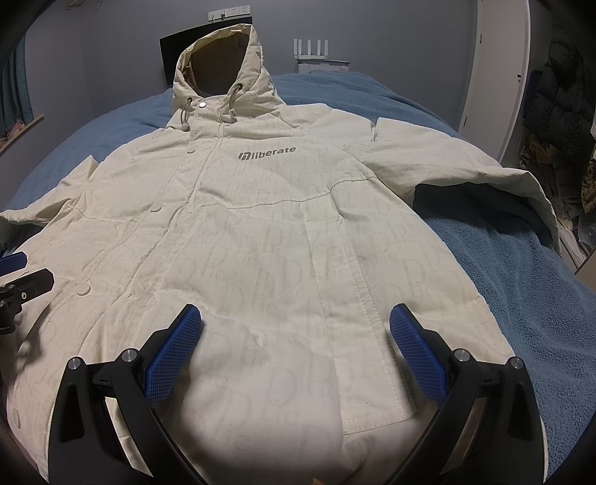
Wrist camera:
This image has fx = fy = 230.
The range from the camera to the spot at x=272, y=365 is 10.1 cm.
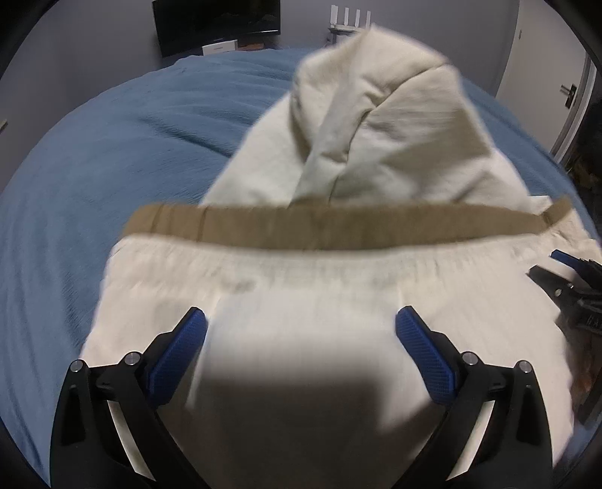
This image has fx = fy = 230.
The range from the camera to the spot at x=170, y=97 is 31.6 cm.
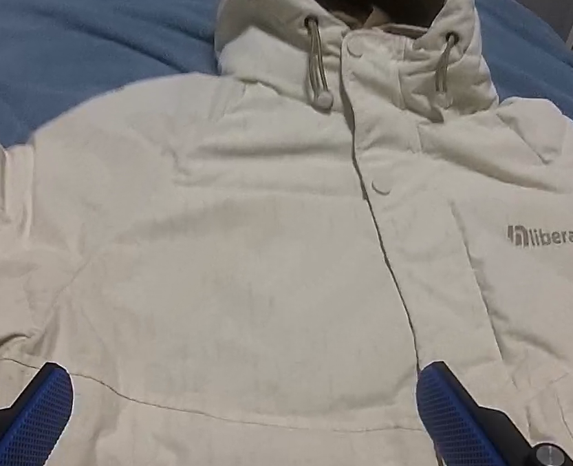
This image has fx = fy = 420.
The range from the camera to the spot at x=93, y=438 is 15.7 cm.
